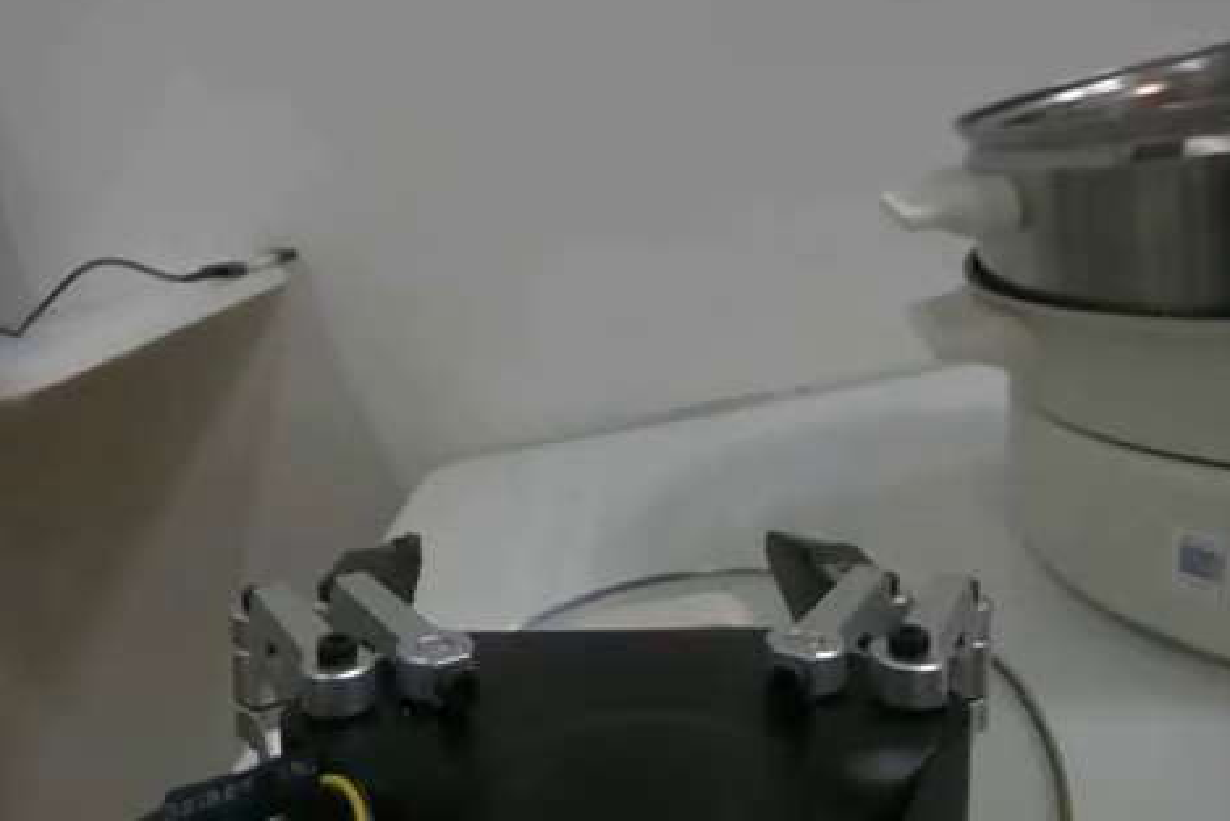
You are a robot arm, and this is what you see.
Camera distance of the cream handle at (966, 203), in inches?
~14.4 in
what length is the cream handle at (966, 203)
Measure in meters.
~0.058 m
